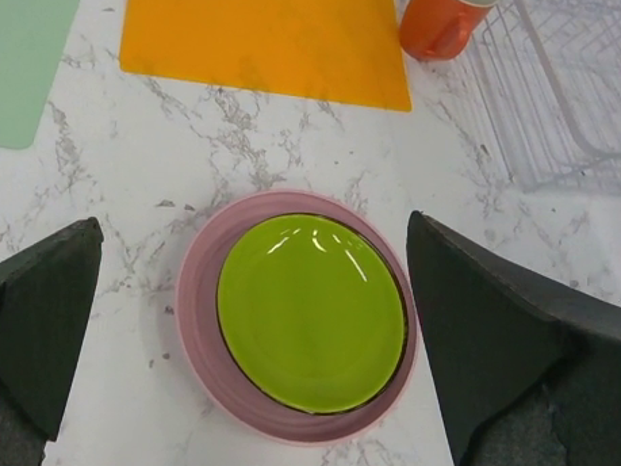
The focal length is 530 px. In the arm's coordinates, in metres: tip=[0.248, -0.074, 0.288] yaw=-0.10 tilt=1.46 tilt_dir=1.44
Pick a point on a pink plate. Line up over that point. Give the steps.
Pink plate: pixel (227, 385)
Where the gripper would land: (160, 396)
Error right in the image ≈ 0.045 m
Error up in the image ≈ 0.006 m
Image right, in the arm's axes = (cos(yaw), sin(yaw)) = (cos(-0.10), sin(-0.10)) = (0.995, -0.100)
Image up, in the arm's axes = (-sin(yaw), cos(yaw)) = (0.100, 0.995)
Move = error right × image right + error up × image up = 0.045 × (0.995, -0.100) + 0.006 × (0.100, 0.995) = (0.045, 0.001) m
Goal = tip + move = (0.248, -0.074) + (0.045, 0.001) = (0.293, -0.073) m
Distance to move = √(0.045² + 0.001²) = 0.045 m
Lined up before moving (within 0.02 m)? 0.045 ≥ 0.02, so no
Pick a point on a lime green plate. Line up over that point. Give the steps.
Lime green plate: pixel (309, 297)
Where the gripper would land: (160, 396)
Error right in the image ≈ 0.109 m
Error up in the image ≈ 0.075 m
Image right, in the arm's axes = (cos(yaw), sin(yaw)) = (cos(-0.10), sin(-0.10)) = (0.995, -0.100)
Image up, in the arm's axes = (-sin(yaw), cos(yaw)) = (0.100, 0.995)
Move = error right × image right + error up × image up = 0.109 × (0.995, -0.100) + 0.075 × (0.100, 0.995) = (0.116, 0.064) m
Goal = tip + move = (0.248, -0.074) + (0.116, 0.064) = (0.364, -0.010) m
Distance to move = √(0.116² + 0.064²) = 0.132 m
Lined up before moving (within 0.02 m)? 0.132 ≥ 0.02, so no
